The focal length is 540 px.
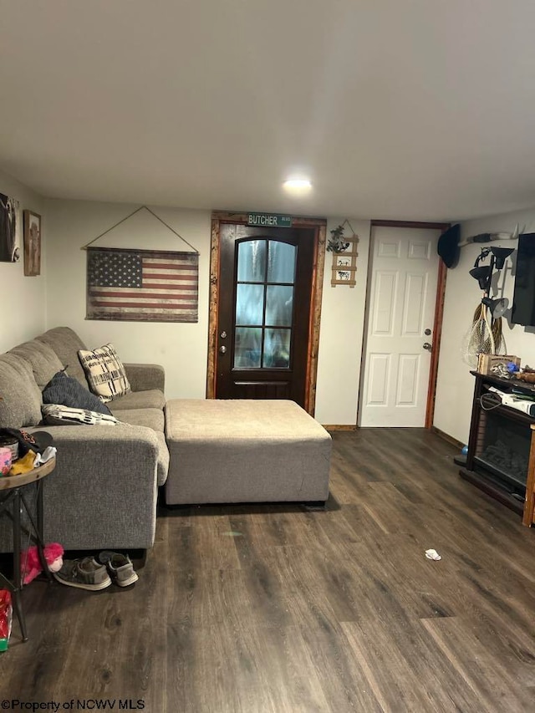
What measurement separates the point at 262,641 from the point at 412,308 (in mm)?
3982

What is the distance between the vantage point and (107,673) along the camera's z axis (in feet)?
6.46

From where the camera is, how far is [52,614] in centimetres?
229

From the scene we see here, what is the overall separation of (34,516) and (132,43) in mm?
2089

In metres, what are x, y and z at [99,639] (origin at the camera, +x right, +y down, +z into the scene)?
(-0.67, 1.13, 2.15)

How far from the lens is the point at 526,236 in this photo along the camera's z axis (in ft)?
13.0

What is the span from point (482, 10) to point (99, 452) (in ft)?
7.41

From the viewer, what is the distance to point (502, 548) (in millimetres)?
3098

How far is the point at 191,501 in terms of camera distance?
341cm

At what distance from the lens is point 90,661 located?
203cm

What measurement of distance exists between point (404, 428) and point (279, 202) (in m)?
2.70

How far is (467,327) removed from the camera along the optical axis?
5039mm

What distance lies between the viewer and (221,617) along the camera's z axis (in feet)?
7.69

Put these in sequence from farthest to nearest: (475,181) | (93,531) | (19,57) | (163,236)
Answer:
1. (163,236)
2. (475,181)
3. (93,531)
4. (19,57)

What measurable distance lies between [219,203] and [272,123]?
243 centimetres

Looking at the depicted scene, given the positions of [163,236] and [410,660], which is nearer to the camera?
[410,660]

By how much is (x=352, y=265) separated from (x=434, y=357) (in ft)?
4.27

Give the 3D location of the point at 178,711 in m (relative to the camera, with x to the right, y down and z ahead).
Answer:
(-0.30, 1.19, 1.81)

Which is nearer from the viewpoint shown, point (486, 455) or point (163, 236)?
point (486, 455)

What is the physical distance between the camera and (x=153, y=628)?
88.0 inches

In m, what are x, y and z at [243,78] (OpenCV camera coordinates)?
(-0.08, -0.89, 1.72)

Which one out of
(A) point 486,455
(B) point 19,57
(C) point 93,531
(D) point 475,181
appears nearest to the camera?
(B) point 19,57
